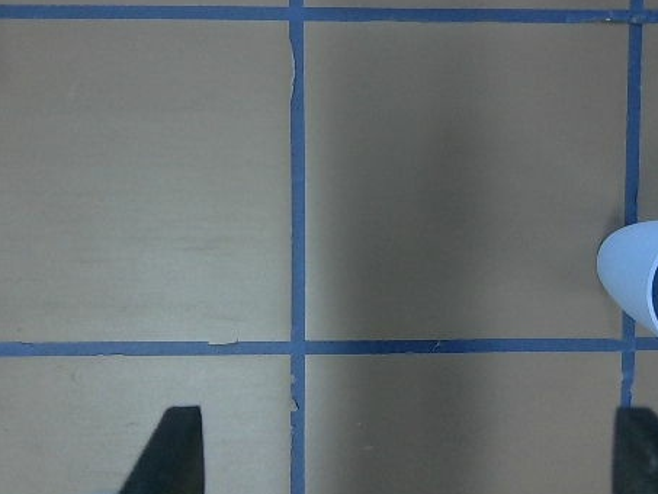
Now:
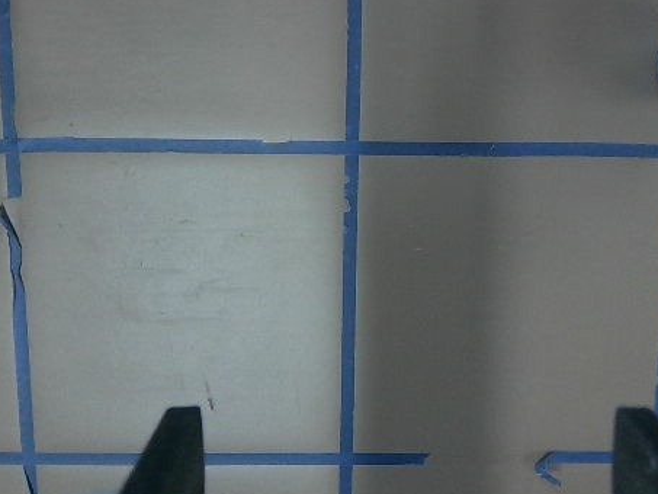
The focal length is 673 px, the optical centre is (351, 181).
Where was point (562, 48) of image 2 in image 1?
[502, 247]
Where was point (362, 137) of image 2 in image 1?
[308, 336]
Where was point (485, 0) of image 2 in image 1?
[425, 203]
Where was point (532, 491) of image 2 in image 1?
out of view
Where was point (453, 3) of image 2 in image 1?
[394, 206]
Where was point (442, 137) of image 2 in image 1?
[387, 335]
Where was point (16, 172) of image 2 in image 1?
out of view
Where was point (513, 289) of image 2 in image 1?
[464, 487]
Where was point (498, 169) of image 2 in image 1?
[445, 366]
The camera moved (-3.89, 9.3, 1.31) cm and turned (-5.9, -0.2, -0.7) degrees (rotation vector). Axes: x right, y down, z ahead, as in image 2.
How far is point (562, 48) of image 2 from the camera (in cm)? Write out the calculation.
Match in image 1: (502, 247)
Lens distortion: small
With the camera's turn undone = (502, 247) rotated by (5.9, 0.2, 0.7) degrees = (503, 179)
Disparity in y = 179 − 48 = 131 px
Pixels from centre = 179 − 181 = -2 px
Depth = (focal length × move down − pixels from centre × move ahead) ÷ disparity = (673 × 9.3 − (-2) × 1.31) ÷ 131 = (6258.9 − (-2.62)) ÷ 131 = 6261.52 ÷ 131 = 47.8 cm
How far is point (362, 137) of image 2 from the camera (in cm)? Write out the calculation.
Match in image 1: (308, 336)
Lens distortion: small
With the camera's turn undone = (308, 336) rotated by (5.9, 0.2, 0.7) degrees = (310, 264)
Disparity in y = 264 − 137 = 127 px
Pixels from centre = 264 − 181 = 83 px
Depth = (focal length × move down − pixels from centre × move ahead) ÷ disparity = (673 × 9.3 − 83 × 1.31) ÷ 127 = (6258.9 − 108.73) ÷ 127 = 6150.17 ÷ 127 = 48.4 cm
